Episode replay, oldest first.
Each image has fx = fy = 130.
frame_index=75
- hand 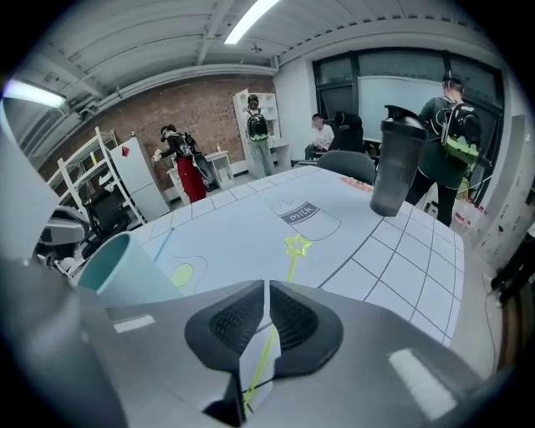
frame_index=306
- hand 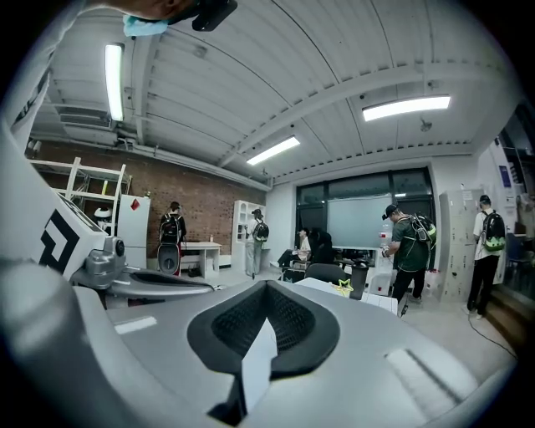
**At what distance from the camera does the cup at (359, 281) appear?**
about 52 centimeters

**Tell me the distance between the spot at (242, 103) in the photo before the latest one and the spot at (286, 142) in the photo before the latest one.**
about 145 centimeters

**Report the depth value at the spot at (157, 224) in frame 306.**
about 224 centimeters

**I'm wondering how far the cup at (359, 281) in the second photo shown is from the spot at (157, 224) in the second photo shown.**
about 332 centimeters

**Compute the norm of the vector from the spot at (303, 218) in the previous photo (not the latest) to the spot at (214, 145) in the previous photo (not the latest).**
about 314 centimeters

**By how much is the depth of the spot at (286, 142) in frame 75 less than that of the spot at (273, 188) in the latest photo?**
127 centimeters

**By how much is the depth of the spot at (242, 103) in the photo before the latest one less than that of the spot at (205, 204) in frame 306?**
82 centimeters

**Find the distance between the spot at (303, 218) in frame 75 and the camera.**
about 25 centimeters

